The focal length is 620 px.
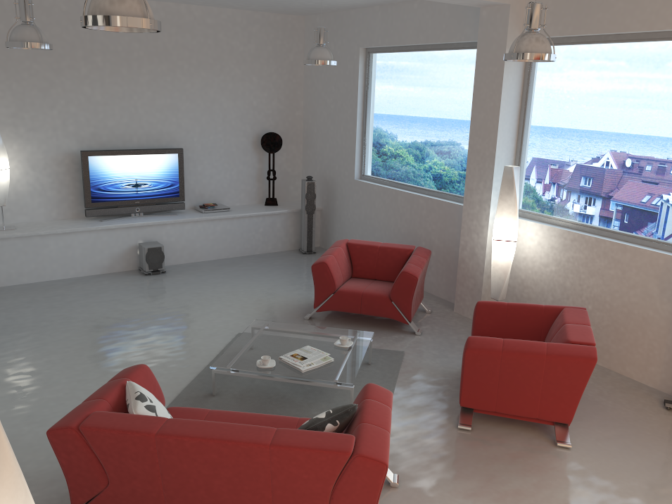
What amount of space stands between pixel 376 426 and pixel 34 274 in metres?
5.94

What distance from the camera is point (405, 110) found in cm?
808

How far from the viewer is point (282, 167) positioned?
32.8 feet

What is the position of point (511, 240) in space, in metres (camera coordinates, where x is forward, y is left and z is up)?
(6.18, -1.74, 0.11)

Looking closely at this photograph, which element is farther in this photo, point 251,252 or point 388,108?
point 251,252

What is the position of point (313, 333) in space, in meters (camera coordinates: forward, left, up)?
(5.69, 0.21, -0.74)

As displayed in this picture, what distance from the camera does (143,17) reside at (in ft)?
9.90

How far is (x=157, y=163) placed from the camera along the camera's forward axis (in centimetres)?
864

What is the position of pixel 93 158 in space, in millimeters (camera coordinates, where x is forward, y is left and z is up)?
(8167, 3169, 1217)

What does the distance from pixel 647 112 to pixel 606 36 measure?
0.81m

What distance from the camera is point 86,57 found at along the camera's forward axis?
8071 mm

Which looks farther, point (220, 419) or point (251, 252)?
point (251, 252)

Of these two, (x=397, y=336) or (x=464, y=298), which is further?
(x=464, y=298)

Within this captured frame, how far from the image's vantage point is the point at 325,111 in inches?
371

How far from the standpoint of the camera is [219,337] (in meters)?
6.28

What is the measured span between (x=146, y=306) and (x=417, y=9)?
15.5 ft

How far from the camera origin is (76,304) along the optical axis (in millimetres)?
7069

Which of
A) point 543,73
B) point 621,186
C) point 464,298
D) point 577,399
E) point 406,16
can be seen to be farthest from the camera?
point 406,16

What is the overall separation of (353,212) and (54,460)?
5731 mm

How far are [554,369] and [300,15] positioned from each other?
23.2 feet

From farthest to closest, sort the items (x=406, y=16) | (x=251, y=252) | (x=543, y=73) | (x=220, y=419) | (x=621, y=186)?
1. (x=251, y=252)
2. (x=406, y=16)
3. (x=543, y=73)
4. (x=621, y=186)
5. (x=220, y=419)

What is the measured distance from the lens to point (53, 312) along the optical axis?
267 inches

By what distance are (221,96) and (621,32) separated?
5620 millimetres
